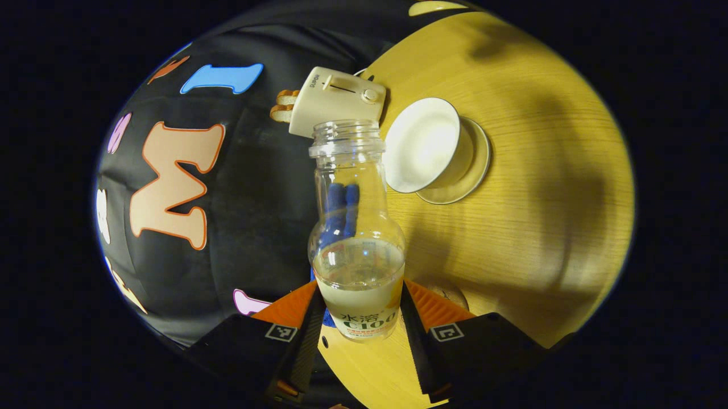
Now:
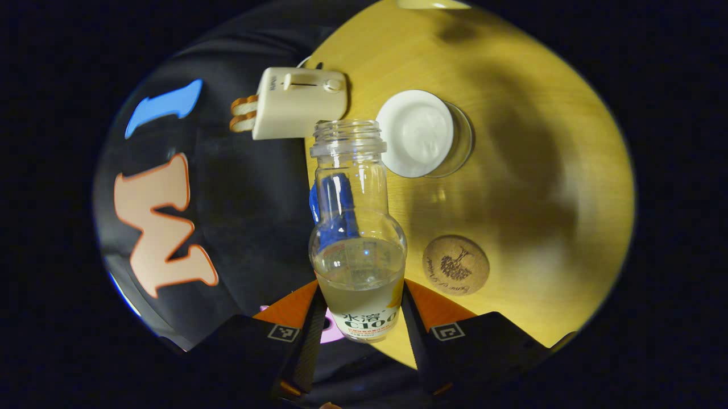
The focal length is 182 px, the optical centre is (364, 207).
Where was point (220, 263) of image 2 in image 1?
[215, 233]
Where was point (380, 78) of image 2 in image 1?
[417, 95]
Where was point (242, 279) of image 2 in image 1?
[229, 257]
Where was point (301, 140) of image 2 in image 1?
hidden
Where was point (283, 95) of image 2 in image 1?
[320, 94]
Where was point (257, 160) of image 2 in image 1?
[287, 153]
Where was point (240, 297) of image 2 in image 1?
[218, 271]
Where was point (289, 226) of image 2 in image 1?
[294, 224]
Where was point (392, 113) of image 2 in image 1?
[409, 123]
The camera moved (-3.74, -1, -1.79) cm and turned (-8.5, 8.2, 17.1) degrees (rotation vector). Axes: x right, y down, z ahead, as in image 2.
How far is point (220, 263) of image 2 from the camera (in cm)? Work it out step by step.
Same point in image 1: (215, 233)
Lens distortion: too large to triangulate
Depth ≈ 33.6 cm
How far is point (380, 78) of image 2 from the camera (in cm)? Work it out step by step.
Same point in image 1: (417, 95)
Lens distortion: too large to triangulate
Depth ≈ 20.8 cm
